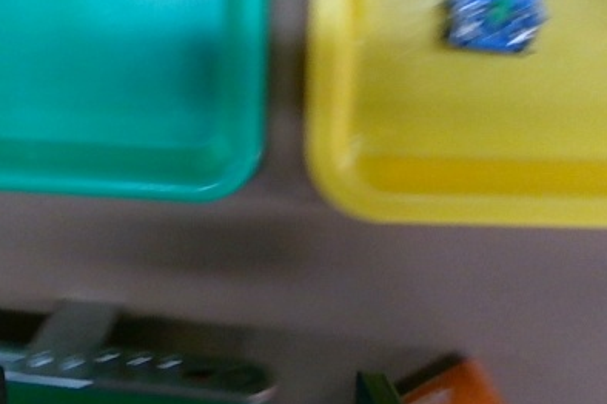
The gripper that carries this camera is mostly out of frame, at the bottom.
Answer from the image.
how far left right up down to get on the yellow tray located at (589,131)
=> Right: 19 cm; up: 6 cm.
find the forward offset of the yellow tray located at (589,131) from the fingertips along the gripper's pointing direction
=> Around 13 cm.
